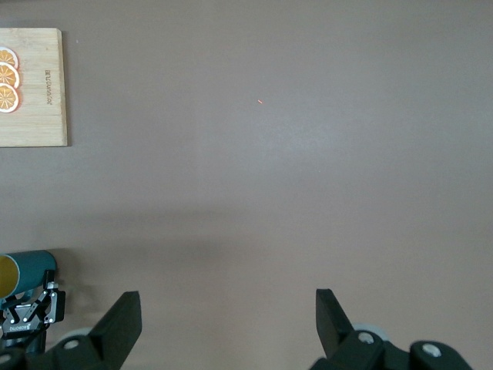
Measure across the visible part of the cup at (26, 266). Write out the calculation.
Real size ≈ 7.8 cm
Edge pixels: (24, 251), (29, 289)
Apparent size = sqrt((29 - 24)^2 + (289 - 251)^2) = 38 px
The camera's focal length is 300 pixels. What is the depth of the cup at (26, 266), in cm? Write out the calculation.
Distance from the camera = focal length * real size / apparent size = 300 * 7.8 / 38 = 61.6 cm
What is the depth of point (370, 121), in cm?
63.2
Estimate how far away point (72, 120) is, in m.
0.626
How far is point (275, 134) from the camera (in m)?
0.633
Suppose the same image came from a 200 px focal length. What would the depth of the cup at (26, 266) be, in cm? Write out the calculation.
Distance from the camera = focal length * real size / apparent size = 200 * 7.8 / 38 = 41.1 cm
